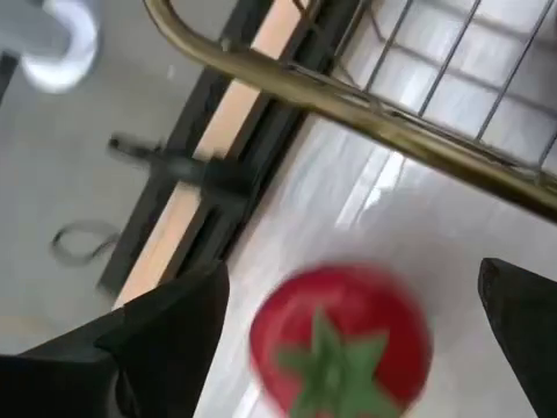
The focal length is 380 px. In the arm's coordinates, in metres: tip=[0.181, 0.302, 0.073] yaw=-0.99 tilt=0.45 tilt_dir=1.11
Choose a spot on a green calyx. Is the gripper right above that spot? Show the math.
Green calyx: pixel (339, 343)
Spot straight below the gripper: (378, 257)
Error right in the picture ≈ -0.008 m
Error up in the picture ≈ -0.025 m
Picture right, in the arm's axes = (cos(yaw), sin(yaw)) = (cos(-0.99), sin(-0.99)) = (0.549, -0.836)
Picture up, in the arm's axes = (-sin(yaw), cos(yaw)) = (0.836, 0.549)
Move = error right * picture right + error up * picture up = -0.008 * (0.549, -0.836) + (-0.025) * (0.836, 0.549) = (-0.025, -0.007) m
New position = tip + move = (0.181, 0.302) + (-0.025, -0.007) = (0.156, 0.295) m
Length of the move = sqrt((-0.025)^2 + (-0.007)^2) = 0.026 m
Lined up (within 0.02 m)? 0.026 >= 0.02, so no
